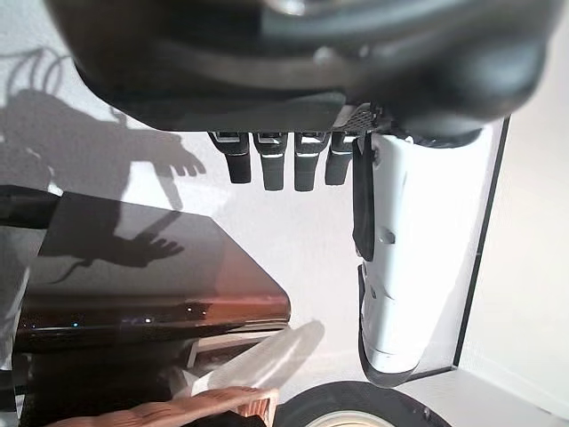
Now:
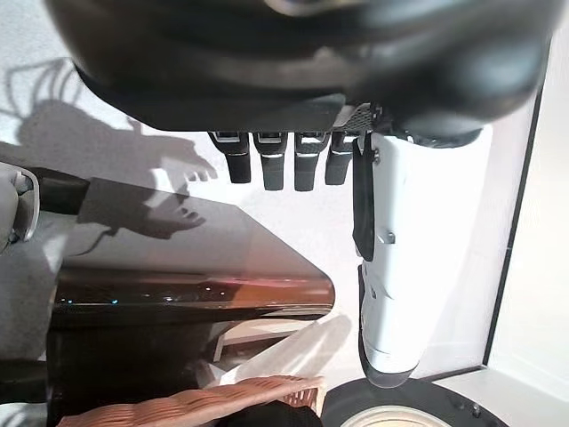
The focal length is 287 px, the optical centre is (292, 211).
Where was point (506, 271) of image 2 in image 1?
[476, 277]
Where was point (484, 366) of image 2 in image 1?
[455, 366]
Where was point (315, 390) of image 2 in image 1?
[267, 400]
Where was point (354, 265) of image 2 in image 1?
[327, 272]
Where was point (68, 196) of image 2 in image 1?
[41, 211]
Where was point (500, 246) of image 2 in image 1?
[472, 253]
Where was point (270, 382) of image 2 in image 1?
[226, 393]
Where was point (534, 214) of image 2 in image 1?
[503, 223]
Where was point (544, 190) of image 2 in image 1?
[512, 200]
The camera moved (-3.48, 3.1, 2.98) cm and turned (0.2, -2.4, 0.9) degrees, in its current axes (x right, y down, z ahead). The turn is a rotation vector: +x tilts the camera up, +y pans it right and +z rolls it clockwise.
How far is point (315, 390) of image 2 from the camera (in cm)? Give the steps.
In image 1: (267, 400)
Lens distortion: small
Without the rotation = (267, 400) rotated by (-0.2, 2.4, -0.9) degrees = (282, 401)
Parallax in x = 282 - 315 = -33 px
Pixels from centre = 282 - 292 = -10 px
Depth = (focal length * move right - pixels from centre * move ahead) / parallax = (287 * (-3.48) - (-10) * 2.98) / (-33) = (-998.76 - (-29.8)) / (-33) = -968.96 / (-33) = 29.4 cm
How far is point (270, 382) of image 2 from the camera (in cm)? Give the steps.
In image 1: (226, 393)
Lens distortion: small
Without the rotation = (226, 393) rotated by (-0.2, 2.4, -0.9) degrees = (241, 394)
Parallax in x = 241 - 270 = -29 px
Pixels from centre = 241 - 292 = -51 px
Depth = (focal length * move right - pixels from centre * move ahead) / parallax = (287 * (-3.48) - (-51) * 2.98) / (-29) = (-998.76 - (-151.98)) / (-29) = -846.78 / (-29) = 29.2 cm
